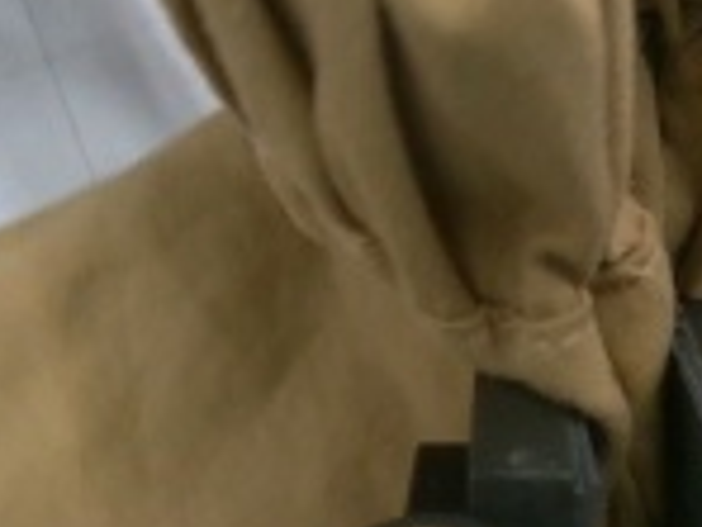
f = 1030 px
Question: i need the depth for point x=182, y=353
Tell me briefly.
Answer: Estimated at 0.191 m.

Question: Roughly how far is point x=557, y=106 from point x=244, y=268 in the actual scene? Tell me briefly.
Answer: They're about 0.126 m apart.

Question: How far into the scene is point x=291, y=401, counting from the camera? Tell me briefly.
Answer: Close to 0.177 m.

